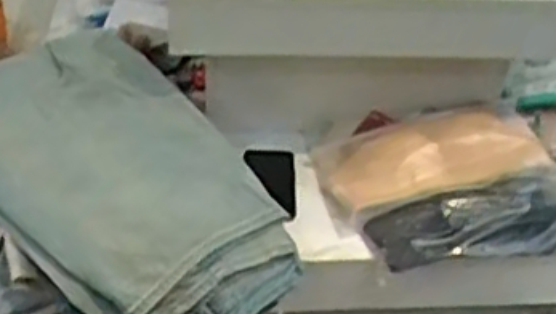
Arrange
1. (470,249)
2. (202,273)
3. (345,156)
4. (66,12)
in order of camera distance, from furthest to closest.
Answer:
(66,12) > (345,156) > (470,249) > (202,273)

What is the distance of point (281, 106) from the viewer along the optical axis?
143.5 cm

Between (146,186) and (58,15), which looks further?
(58,15)

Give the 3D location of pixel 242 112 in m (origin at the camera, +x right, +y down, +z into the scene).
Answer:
(-0.056, -0.070, 1.439)

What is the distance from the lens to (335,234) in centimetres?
127.8

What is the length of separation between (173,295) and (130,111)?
0.984 ft

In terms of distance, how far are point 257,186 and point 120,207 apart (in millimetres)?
186

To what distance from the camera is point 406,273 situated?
4.111 ft

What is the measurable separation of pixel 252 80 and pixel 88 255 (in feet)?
1.381

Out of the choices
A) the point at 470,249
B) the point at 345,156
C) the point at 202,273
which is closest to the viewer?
the point at 202,273

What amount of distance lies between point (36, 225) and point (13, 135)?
143 millimetres

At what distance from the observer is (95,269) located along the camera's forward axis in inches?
44.44

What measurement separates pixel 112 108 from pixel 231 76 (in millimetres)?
213

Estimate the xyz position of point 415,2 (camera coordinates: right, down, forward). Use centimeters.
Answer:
(22.4, -25.1, 146.3)

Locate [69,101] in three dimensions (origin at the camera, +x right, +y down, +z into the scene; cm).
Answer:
(-29.0, -7.7, 127.9)

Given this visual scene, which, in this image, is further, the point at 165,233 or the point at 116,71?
the point at 116,71

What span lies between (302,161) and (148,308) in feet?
1.347

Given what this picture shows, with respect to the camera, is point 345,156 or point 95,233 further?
point 345,156

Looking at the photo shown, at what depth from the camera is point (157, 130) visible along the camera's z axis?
1.269 metres

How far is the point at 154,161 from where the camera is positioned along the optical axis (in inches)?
48.47

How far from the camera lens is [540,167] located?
4.342ft

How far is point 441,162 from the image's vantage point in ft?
4.439

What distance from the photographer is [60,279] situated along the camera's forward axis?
1.126 metres
